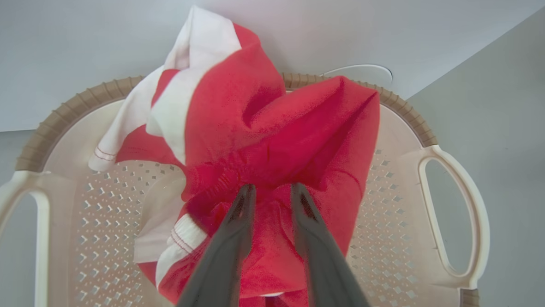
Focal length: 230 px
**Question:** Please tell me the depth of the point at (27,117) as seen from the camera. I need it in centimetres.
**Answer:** 17.6

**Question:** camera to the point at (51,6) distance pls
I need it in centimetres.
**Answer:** 10.3

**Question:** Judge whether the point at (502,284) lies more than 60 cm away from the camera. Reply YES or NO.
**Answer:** NO

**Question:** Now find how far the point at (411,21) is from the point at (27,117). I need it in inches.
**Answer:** 12.2

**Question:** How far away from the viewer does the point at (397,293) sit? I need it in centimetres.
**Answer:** 19.5

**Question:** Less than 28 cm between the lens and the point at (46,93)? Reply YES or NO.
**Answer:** YES

